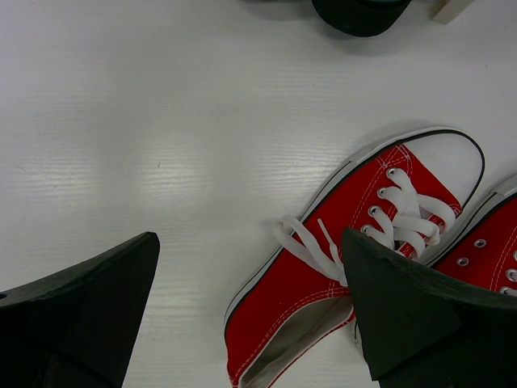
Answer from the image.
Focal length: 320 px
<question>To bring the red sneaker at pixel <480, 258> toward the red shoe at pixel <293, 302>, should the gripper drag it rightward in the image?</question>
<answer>No.</answer>
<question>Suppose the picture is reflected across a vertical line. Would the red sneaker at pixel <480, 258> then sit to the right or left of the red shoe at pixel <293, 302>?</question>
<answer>Left.</answer>
